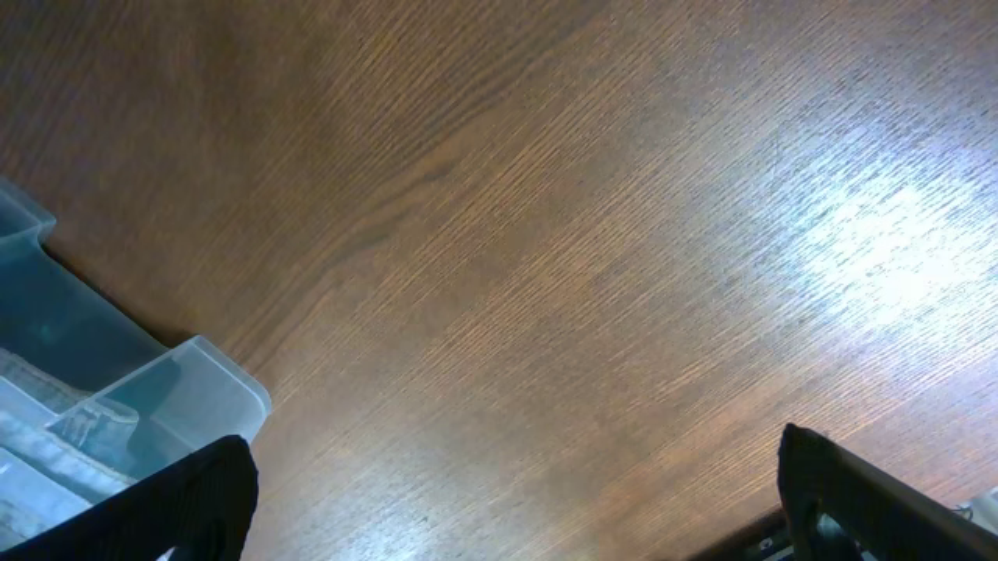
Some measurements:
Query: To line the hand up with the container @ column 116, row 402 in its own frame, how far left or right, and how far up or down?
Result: 206 mm to the left, 103 mm down
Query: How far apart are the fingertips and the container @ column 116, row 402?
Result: approx. 272 mm
